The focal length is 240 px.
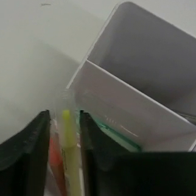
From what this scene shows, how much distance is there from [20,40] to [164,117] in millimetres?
200

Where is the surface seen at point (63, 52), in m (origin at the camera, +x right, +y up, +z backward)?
(-0.043, 0.057, -0.294)

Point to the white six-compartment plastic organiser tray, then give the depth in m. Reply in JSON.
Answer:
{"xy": [155, 67], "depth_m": 0.211}

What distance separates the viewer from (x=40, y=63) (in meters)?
0.283

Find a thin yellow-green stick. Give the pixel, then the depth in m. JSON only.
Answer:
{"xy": [70, 151], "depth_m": 0.158}

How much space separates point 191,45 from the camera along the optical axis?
0.568 ft

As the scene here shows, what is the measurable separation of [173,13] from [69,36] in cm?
16.0

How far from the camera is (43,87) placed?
0.896ft

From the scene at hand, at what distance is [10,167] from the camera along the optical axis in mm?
64

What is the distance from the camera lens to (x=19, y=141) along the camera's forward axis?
94mm

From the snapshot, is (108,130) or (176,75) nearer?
(176,75)

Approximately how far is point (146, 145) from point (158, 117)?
0.241 feet

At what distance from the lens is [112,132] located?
0.261m

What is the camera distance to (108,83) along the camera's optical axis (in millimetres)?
178

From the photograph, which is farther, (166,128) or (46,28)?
(46,28)

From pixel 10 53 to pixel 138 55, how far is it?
0.157 m

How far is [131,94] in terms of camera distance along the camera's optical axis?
172 mm

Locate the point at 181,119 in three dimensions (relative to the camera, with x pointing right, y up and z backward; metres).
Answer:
(0.056, -0.014, -0.166)

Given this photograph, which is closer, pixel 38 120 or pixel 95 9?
pixel 38 120
